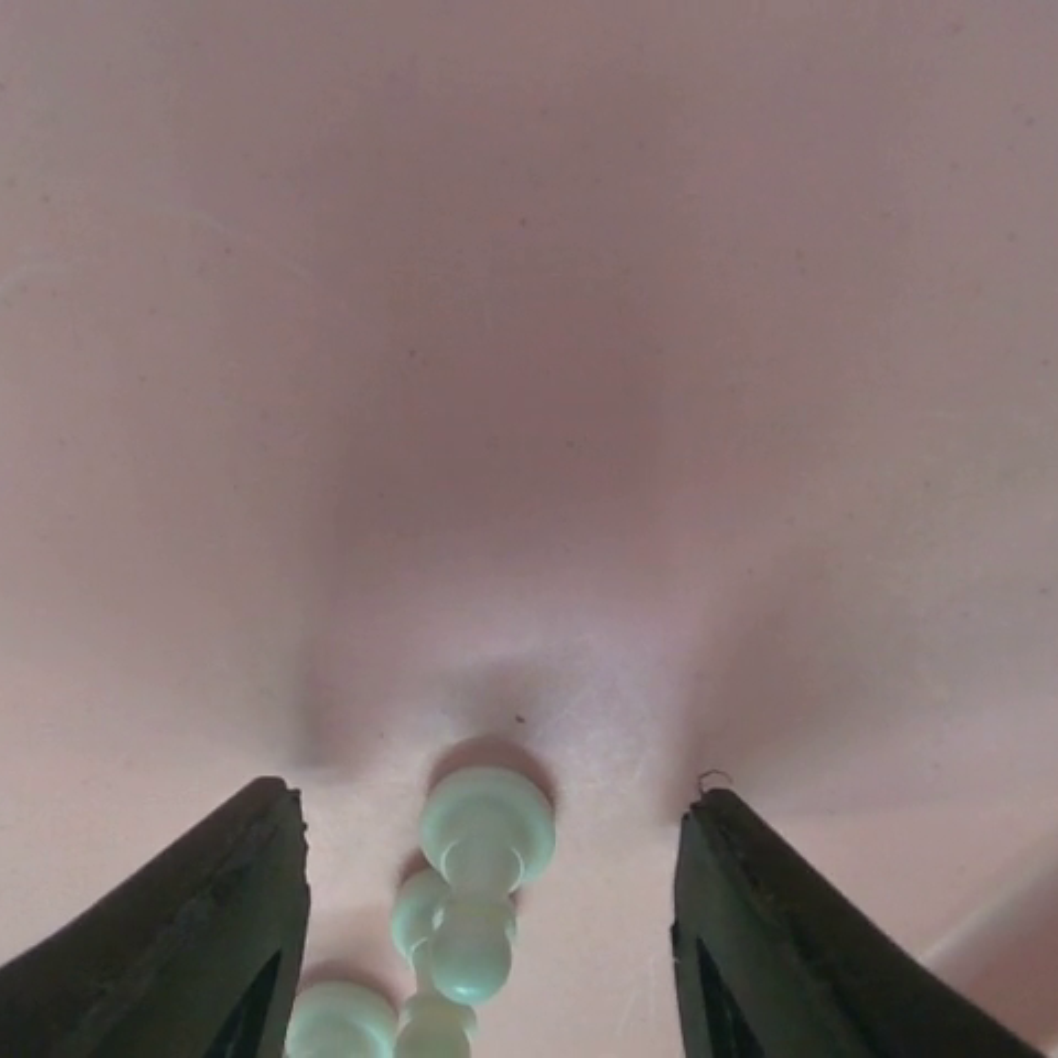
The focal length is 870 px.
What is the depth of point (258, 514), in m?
0.09
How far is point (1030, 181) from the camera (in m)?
0.07
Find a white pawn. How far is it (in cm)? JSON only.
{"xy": [486, 821], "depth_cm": 9.9}
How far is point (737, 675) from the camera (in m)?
0.09
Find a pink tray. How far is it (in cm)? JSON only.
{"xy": [309, 391], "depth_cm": 8.4}
